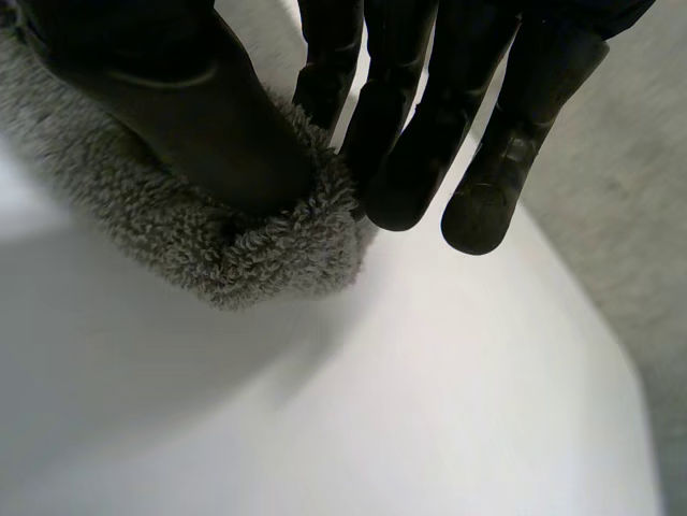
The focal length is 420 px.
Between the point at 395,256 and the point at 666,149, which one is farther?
the point at 666,149

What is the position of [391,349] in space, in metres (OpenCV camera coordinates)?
(0.031, 0.056, 0.251)

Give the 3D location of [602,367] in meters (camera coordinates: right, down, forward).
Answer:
(0.314, 0.134, 0.501)

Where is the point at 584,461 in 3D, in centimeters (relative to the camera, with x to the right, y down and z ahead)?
(19.9, 16.9, 34.1)

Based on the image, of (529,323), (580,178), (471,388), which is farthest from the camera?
(580,178)

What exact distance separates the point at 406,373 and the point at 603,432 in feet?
0.919

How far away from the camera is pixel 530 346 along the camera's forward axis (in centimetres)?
38.7

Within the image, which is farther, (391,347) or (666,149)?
(666,149)

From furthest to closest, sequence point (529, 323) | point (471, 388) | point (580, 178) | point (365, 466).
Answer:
point (580, 178)
point (529, 323)
point (471, 388)
point (365, 466)

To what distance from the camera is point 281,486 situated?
0.162 metres

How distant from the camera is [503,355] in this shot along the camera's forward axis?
0.343 m

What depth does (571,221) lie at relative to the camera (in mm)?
592

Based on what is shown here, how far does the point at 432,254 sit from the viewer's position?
1.150 ft

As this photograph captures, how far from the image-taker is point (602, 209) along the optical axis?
0.570 meters

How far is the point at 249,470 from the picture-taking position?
0.513 feet

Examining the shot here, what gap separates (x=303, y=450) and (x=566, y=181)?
55.4cm

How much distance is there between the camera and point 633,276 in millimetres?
573

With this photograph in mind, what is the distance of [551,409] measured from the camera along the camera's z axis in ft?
1.140

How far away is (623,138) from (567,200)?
0.100m

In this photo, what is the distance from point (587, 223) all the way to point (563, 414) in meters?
0.326

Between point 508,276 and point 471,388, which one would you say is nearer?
point 471,388

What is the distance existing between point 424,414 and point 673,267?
50.0 cm

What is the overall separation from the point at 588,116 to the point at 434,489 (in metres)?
0.527
